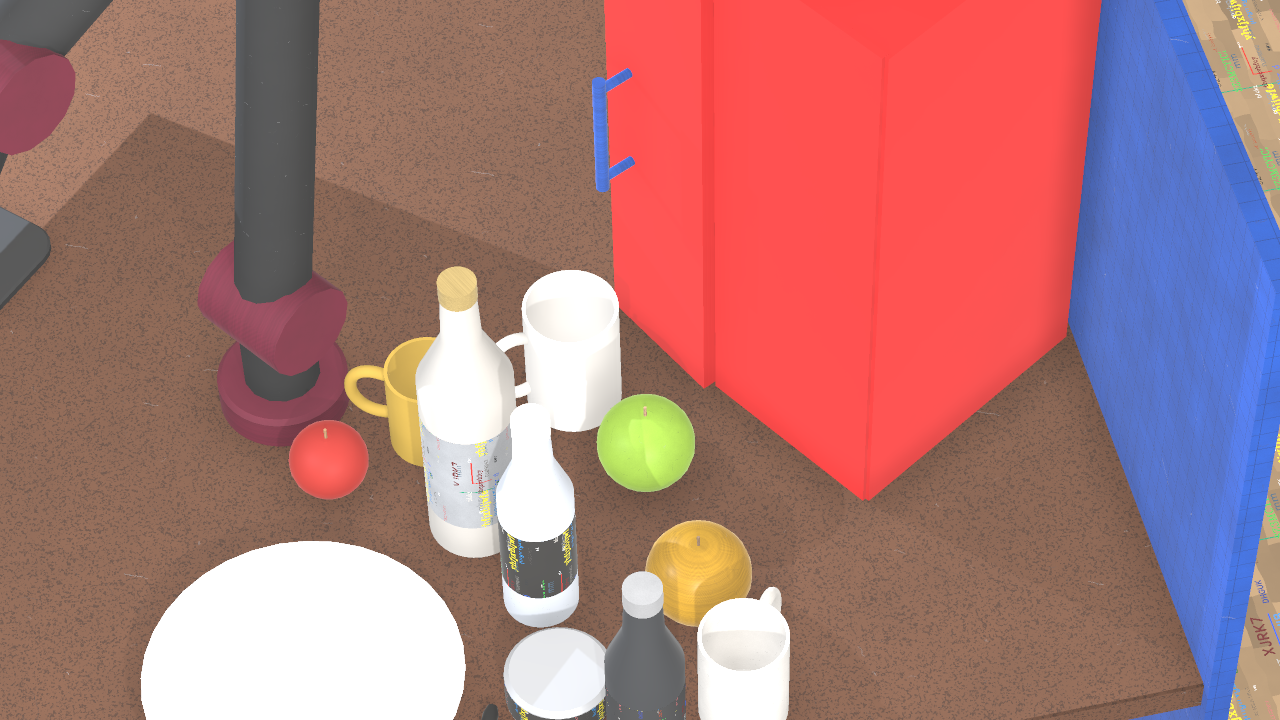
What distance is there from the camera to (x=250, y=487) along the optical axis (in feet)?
10.727

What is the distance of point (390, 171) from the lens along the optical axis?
347.8 cm

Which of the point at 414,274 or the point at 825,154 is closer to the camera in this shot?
the point at 825,154

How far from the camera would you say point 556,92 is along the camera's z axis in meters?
3.531

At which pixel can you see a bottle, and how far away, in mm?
(536, 525), 3072 mm

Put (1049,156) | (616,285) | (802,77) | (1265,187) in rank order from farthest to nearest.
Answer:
(1265,187), (616,285), (1049,156), (802,77)

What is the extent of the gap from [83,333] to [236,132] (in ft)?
1.192

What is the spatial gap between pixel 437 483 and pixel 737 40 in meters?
0.446

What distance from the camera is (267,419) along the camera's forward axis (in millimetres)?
3269

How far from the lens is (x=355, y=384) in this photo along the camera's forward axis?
10.723 feet

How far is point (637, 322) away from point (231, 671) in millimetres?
468

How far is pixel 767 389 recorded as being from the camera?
3.261m

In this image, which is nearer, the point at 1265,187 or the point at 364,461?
the point at 364,461

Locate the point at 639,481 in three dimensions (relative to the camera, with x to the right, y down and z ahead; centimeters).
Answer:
(0.0, 9.7, 322.0)

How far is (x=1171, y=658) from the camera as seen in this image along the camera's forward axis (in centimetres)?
315.1

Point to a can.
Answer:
[556, 676]

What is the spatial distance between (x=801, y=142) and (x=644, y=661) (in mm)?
401

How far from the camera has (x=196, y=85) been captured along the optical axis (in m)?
3.544

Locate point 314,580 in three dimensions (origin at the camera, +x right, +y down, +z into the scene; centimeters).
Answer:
(-25.8, 17.5, 319.8)
